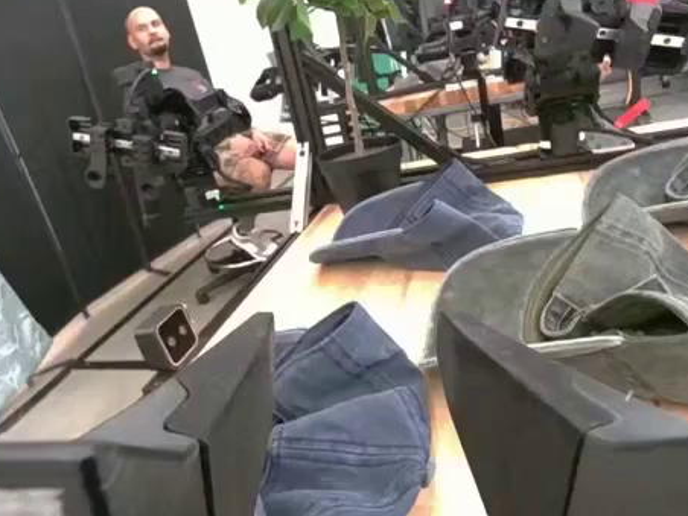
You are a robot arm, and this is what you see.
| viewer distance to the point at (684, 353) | 10.2 in |
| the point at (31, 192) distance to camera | 98.4 in |
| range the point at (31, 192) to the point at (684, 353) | 114.5 in |
